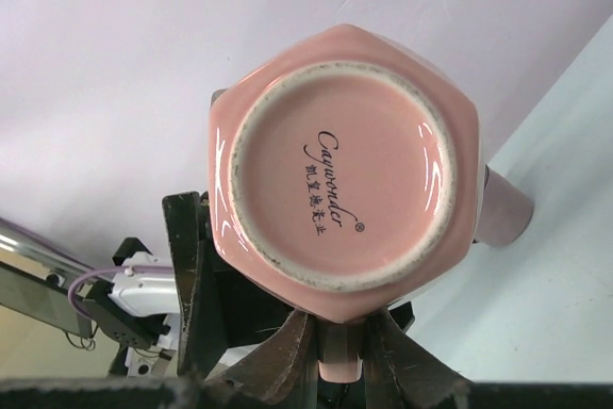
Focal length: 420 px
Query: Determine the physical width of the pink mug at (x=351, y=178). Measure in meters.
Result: Something like 0.065 meters.
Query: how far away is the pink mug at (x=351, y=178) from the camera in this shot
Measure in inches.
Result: It's roughly 3.6 inches from the lens.
